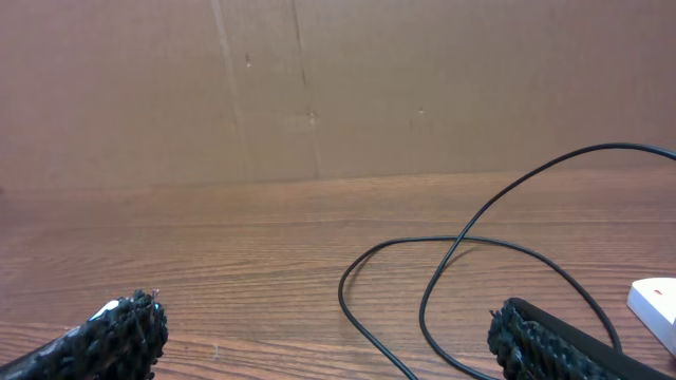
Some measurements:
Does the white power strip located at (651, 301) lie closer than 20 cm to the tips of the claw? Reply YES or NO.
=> NO
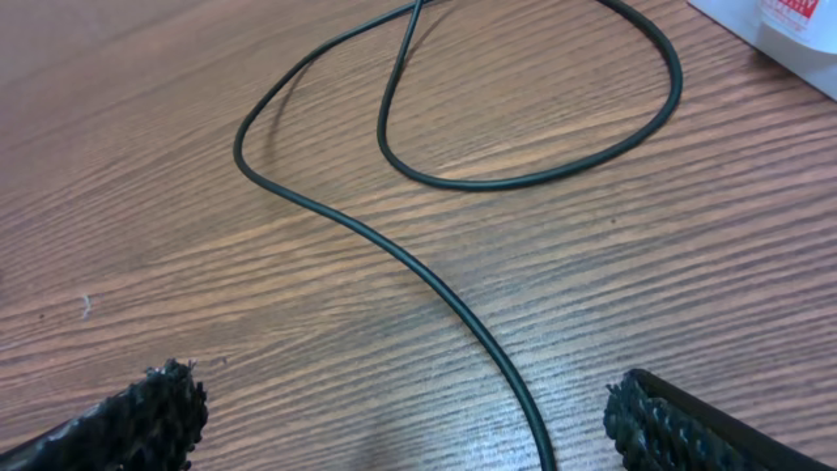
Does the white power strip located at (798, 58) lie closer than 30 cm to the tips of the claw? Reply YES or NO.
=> YES
